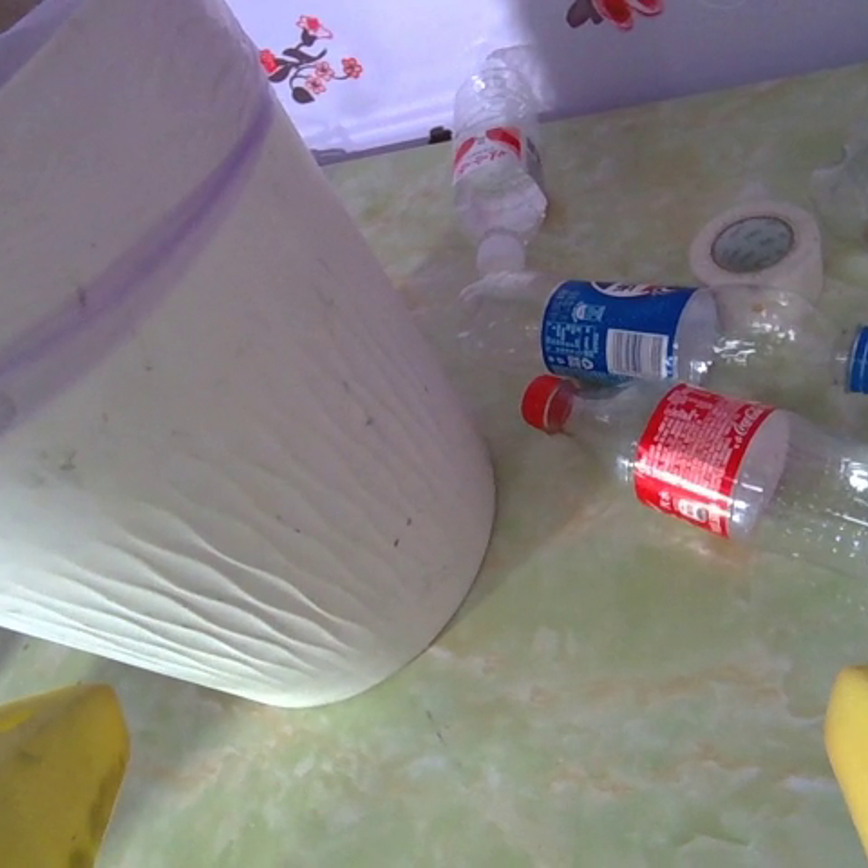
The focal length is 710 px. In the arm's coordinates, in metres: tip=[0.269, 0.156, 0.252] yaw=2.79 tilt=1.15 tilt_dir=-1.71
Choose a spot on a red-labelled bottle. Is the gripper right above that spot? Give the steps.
Red-labelled bottle: pixel (729, 462)
Where the gripper would land: below the image
Error right in the image ≈ 0.037 m
Error up in the image ≈ 0.145 m
Image right, in the arm's axes = (cos(yaw), sin(yaw)) = (cos(2.79), sin(2.79)) = (-0.939, 0.344)
Image up, in the arm's axes = (-sin(yaw), cos(yaw)) = (-0.344, -0.939)
Move = error right * image right + error up * image up = 0.037 * (-0.939, 0.344) + 0.145 * (-0.344, -0.939) = (-0.085, -0.123) m
New position = tip + move = (0.269, 0.156) + (-0.085, -0.123) = (0.184, 0.033) m
Distance to move = sqrt((-0.085)^2 + (-0.123)^2) = 0.150 m
Lined up (within 0.02 m)? 0.150 >= 0.02, so no
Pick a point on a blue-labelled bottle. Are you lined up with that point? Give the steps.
Blue-labelled bottle: pixel (628, 331)
Where the gripper would land: below the image
Error right in the image ≈ 0.009 m
Error up in the image ≈ 0.236 m
Image right, in the arm's axes = (cos(yaw), sin(yaw)) = (cos(2.79), sin(2.79)) = (-0.939, 0.344)
Image up, in the arm's axes = (-sin(yaw), cos(yaw)) = (-0.344, -0.939)
Move = error right * image right + error up * image up = 0.009 * (-0.939, 0.344) + 0.236 * (-0.344, -0.939) = (-0.090, -0.219) m
New position = tip + move = (0.269, 0.156) + (-0.090, -0.219) = (0.179, -0.063) m
Distance to move = sqrt((-0.090)^2 + (-0.219)^2) = 0.237 m
Lined up (within 0.02 m)? 0.237 >= 0.02, so no
